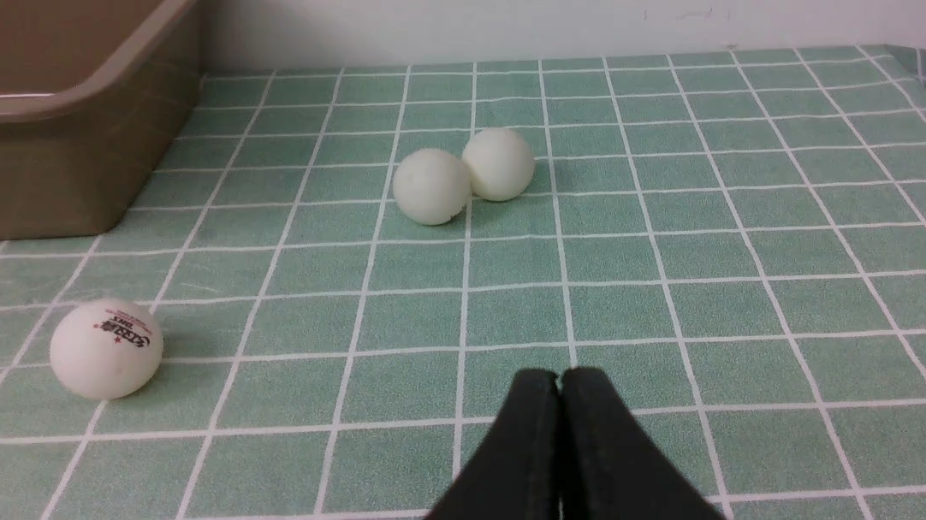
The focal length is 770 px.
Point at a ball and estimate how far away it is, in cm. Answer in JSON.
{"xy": [109, 341], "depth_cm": 29.7}
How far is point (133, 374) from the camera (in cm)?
30.6
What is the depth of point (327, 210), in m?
0.426
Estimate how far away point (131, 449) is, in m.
0.299
